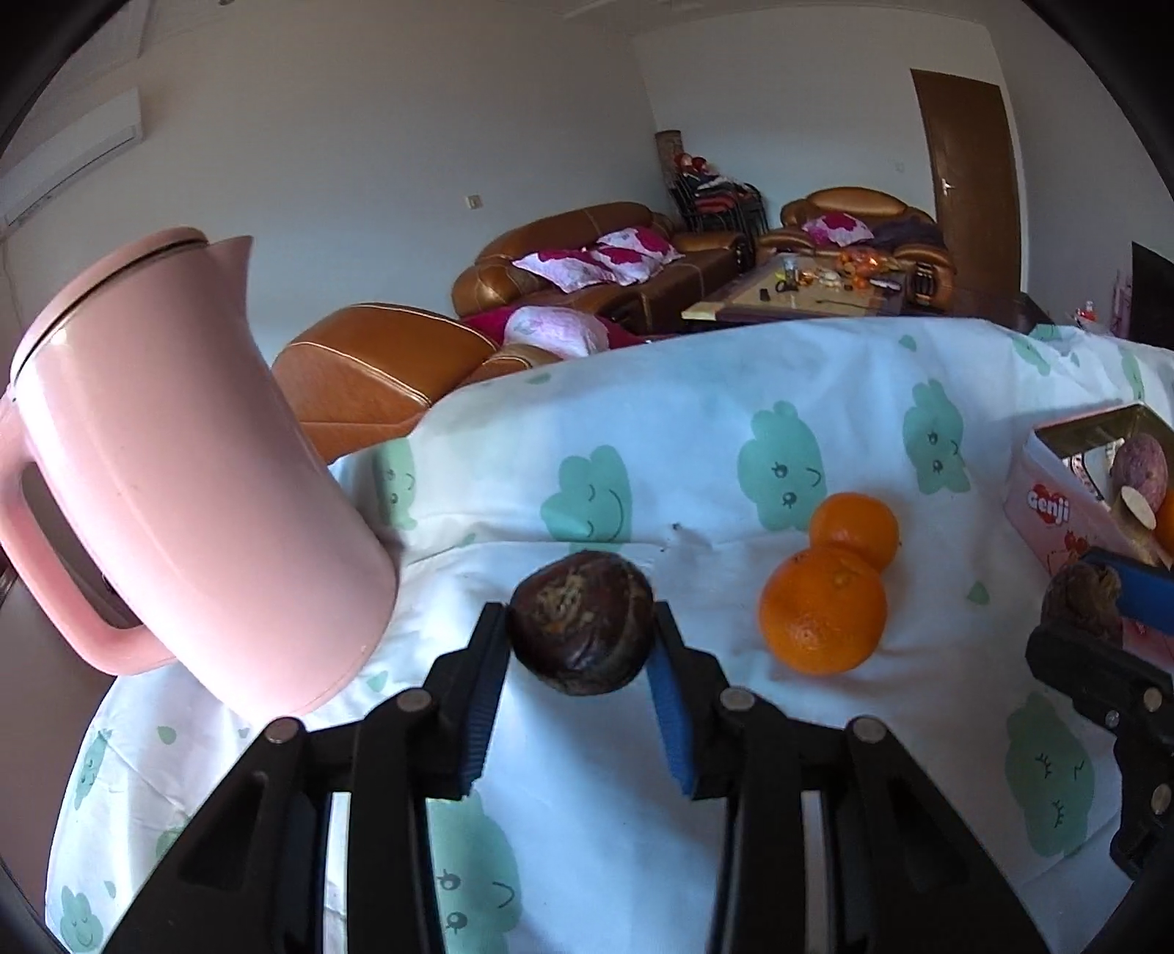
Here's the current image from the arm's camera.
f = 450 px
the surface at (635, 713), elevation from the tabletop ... 0 centimeters
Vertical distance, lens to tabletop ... 14 centimeters
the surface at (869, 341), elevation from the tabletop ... 5 centimeters
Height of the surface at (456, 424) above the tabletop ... 4 centimeters
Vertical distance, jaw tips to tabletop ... 3 centimeters
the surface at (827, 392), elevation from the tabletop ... 3 centimeters
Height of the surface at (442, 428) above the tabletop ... 4 centimeters
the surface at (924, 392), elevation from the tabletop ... 3 centimeters
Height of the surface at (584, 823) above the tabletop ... 0 centimeters
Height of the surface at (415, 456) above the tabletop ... 3 centimeters
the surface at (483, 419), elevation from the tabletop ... 4 centimeters
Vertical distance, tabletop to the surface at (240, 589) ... 5 centimeters
